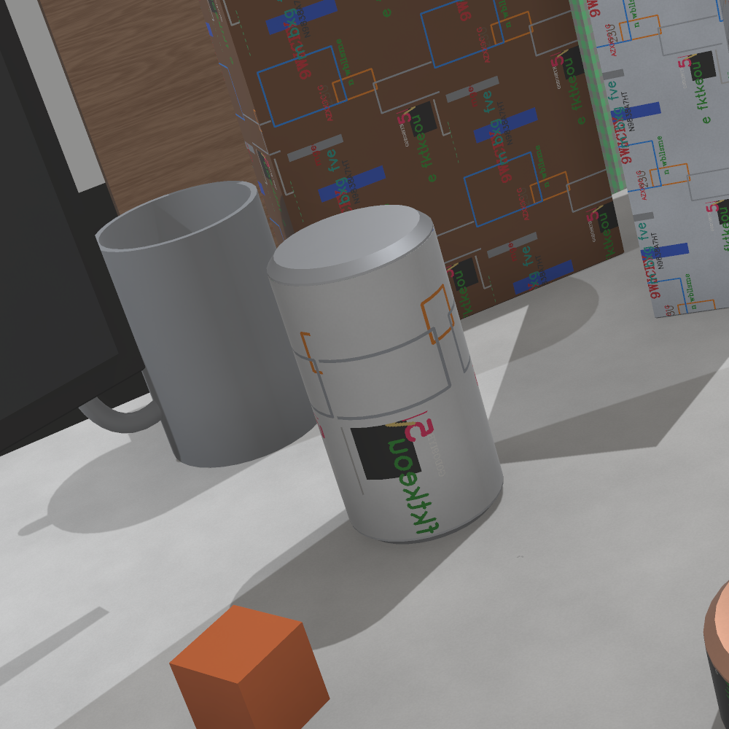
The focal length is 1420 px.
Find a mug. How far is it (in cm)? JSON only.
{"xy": [205, 326], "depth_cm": 64.1}
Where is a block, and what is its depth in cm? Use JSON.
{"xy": [251, 673], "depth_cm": 45.9}
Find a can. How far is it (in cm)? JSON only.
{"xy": [388, 372], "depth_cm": 52.7}
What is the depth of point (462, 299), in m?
0.745
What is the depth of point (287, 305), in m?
0.530
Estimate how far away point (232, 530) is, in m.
0.615
